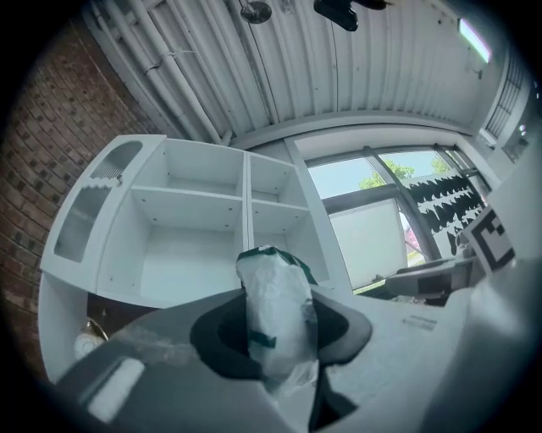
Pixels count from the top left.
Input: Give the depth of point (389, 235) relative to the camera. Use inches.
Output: 38.6 in, roughly.
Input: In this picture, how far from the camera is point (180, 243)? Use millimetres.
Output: Approximately 470 mm.
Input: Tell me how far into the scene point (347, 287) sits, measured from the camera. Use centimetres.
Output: 53.5 cm from the camera.
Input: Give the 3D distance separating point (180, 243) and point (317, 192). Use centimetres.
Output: About 83.7 cm, straight-line.
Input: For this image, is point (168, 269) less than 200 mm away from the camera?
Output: No
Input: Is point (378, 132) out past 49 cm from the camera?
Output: Yes
